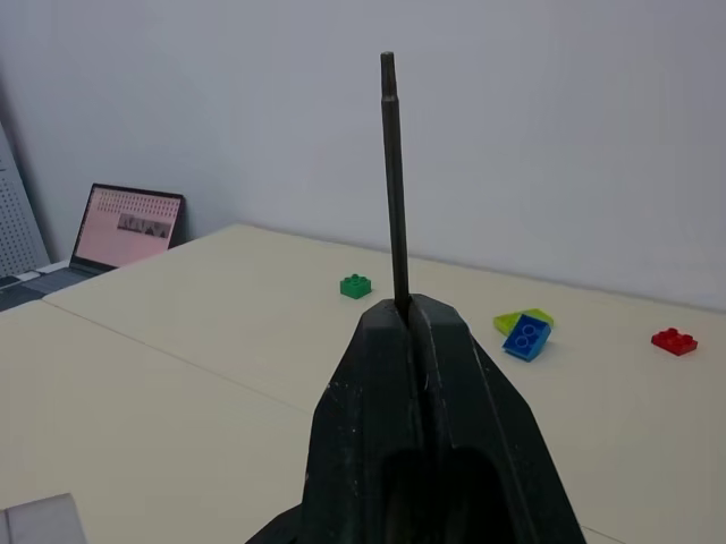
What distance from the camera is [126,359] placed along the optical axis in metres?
0.50

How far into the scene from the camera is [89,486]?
34.4 cm

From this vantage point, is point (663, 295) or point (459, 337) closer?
point (459, 337)

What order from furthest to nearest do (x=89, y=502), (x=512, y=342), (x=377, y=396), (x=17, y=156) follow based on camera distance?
(x=17, y=156)
(x=512, y=342)
(x=89, y=502)
(x=377, y=396)

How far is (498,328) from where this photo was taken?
524 millimetres

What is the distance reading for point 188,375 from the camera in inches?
18.59

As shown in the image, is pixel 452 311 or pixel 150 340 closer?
pixel 452 311

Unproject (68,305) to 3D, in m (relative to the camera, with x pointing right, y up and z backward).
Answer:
(-0.413, -0.044, -0.635)

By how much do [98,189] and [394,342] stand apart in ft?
4.06

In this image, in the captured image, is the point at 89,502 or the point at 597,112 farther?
the point at 597,112

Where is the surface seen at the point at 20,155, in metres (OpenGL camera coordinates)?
(-0.991, 0.352, -1.306)

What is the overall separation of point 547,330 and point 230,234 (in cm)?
63.1

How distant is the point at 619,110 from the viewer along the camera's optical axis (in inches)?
20.75

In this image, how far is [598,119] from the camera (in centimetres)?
54.2

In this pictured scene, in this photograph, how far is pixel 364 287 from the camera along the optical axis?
2.050 feet

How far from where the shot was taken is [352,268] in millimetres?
708

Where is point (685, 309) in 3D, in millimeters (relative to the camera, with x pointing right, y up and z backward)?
(407, -43, -553)

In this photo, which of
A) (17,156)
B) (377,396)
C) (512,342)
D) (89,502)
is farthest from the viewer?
(17,156)

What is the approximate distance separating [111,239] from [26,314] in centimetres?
48.5

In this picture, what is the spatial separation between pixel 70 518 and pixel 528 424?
37.7 cm

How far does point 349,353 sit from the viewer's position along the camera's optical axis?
0.08m

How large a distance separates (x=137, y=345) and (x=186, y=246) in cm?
33.7
